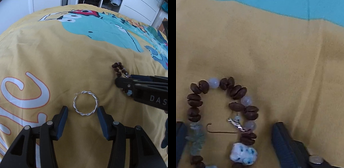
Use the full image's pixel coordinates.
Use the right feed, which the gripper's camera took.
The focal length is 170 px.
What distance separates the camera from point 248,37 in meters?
0.127

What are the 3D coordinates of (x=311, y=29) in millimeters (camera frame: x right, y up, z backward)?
(40, 41, -126)

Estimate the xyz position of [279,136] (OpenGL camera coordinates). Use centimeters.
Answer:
(1.2, -3.0, -9.7)

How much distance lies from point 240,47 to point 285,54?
0.033m

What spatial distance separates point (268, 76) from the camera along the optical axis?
0.383ft

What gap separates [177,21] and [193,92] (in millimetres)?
75

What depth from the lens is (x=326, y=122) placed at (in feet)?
0.346

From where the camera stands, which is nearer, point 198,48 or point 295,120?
point 295,120

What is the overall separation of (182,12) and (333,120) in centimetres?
15.7

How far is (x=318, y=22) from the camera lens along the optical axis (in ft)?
0.421

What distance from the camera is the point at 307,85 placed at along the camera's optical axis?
0.113 meters

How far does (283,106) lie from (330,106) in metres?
0.032

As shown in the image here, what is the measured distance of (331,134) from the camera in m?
0.103

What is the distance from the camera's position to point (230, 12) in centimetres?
13.9

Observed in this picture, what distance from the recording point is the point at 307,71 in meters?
0.115

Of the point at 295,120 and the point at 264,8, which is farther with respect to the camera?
the point at 264,8
